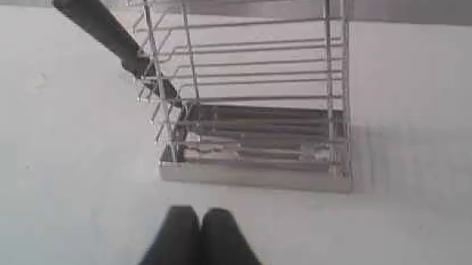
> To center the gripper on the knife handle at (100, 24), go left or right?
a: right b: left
b: left
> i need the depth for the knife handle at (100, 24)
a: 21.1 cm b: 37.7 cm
b: 37.7 cm
